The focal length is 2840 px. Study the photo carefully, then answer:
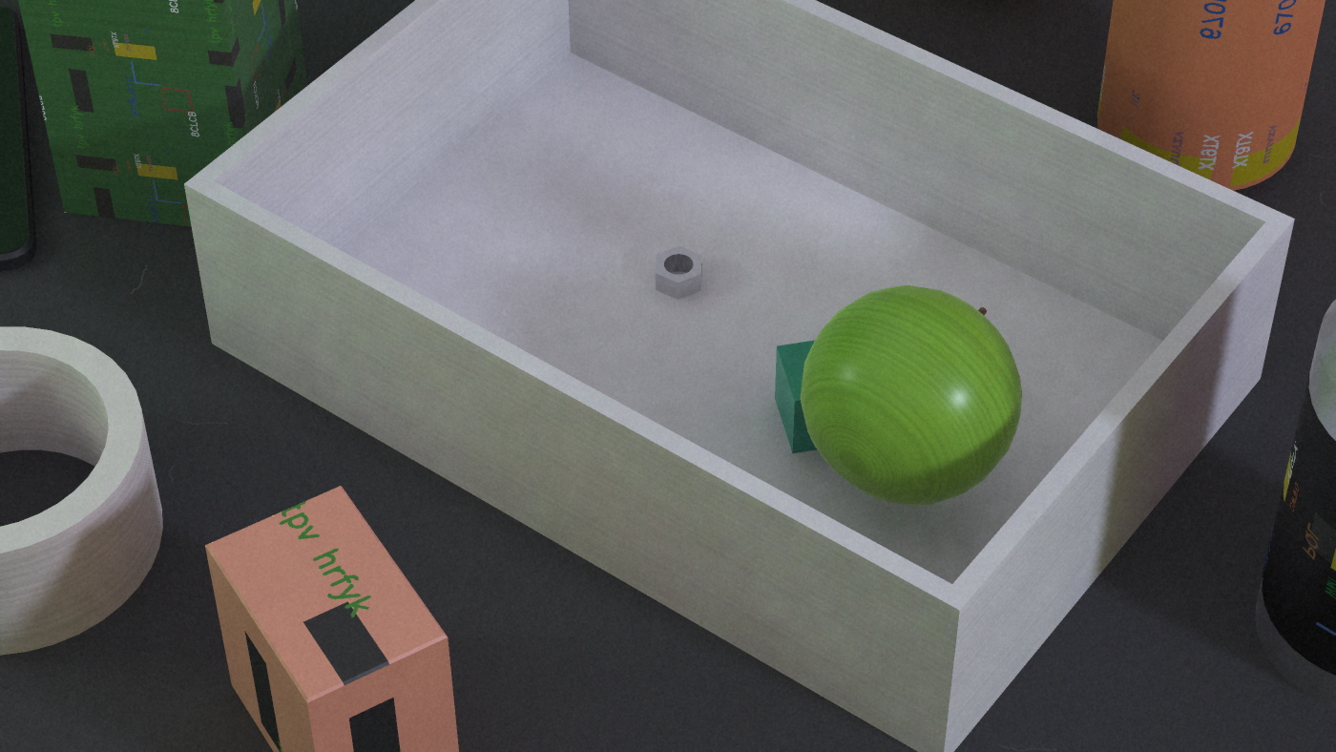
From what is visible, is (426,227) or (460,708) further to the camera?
(426,227)

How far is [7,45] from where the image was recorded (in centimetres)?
108.0

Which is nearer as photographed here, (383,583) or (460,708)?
(383,583)

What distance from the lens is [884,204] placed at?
1025 millimetres

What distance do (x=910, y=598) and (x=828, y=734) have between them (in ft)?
0.235

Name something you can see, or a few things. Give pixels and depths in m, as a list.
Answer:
- box [330,636]: 0.807 m

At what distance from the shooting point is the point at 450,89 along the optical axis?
1.025 meters

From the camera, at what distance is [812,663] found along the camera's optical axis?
2.853 ft

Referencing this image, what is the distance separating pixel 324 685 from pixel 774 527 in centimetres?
14.1

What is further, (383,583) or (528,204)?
(528,204)

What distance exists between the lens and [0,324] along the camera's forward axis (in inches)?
38.96

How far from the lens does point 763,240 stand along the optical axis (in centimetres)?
101.3

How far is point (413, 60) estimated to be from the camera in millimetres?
996

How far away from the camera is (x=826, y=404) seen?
0.875 metres

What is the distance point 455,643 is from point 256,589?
0.093 m

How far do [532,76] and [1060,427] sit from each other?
9.97 inches

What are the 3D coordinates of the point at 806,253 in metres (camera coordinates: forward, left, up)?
(1.008, -0.049, 0.044)

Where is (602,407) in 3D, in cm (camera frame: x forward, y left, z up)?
(85.9, 2.0, -1.0)
